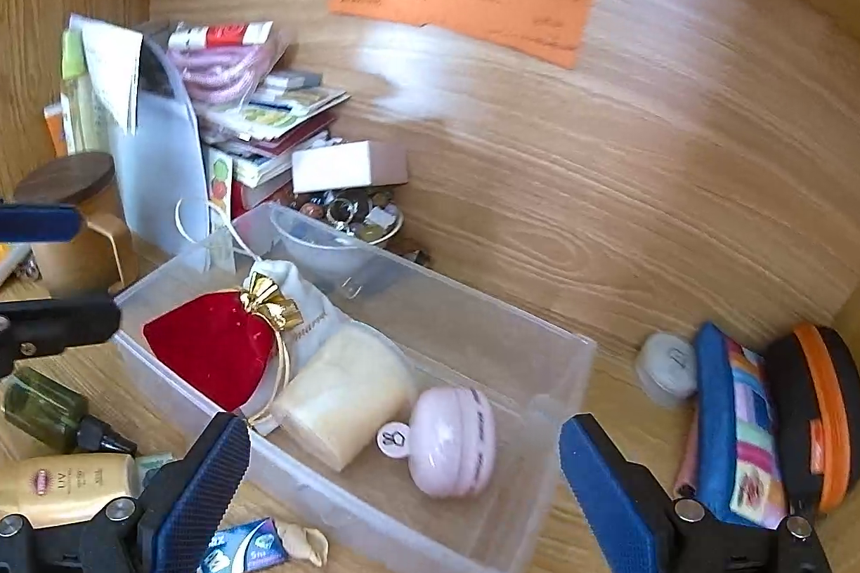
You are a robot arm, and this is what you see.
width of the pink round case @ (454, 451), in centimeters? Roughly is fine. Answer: Something like 6 cm.
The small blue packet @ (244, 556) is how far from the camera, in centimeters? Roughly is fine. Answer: It's roughly 19 cm from the lens.
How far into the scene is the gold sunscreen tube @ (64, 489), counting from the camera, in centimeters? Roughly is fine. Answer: Somewhere near 17 cm.
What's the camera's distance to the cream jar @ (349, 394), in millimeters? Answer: About 218 mm from the camera.
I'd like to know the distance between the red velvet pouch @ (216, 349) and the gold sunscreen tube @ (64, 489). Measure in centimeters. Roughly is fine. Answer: They're about 13 cm apart.
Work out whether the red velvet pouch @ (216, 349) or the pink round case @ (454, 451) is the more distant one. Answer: The red velvet pouch is the farther one.
